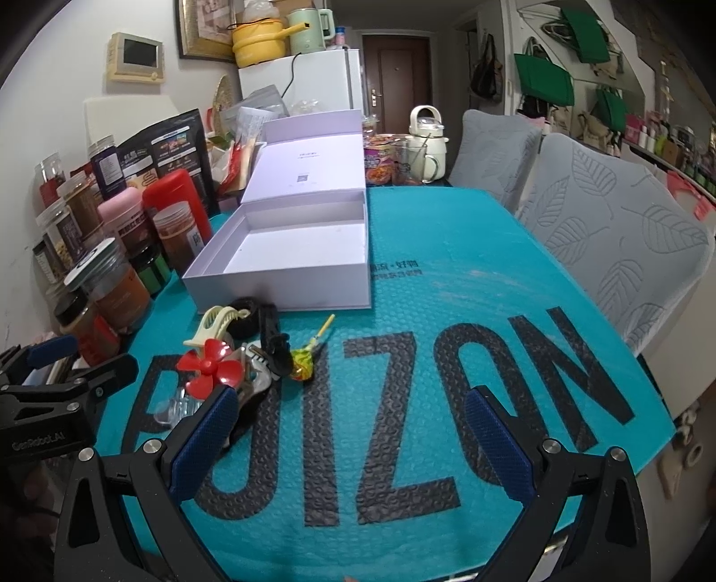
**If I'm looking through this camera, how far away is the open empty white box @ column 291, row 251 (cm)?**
40.5 cm

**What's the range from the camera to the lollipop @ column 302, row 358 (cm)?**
23.5 cm

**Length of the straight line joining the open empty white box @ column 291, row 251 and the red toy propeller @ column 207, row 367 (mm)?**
256 mm

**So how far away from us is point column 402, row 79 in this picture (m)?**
2.795 m

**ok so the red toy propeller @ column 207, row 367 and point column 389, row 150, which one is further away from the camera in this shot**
point column 389, row 150

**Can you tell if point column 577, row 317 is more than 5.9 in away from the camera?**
yes

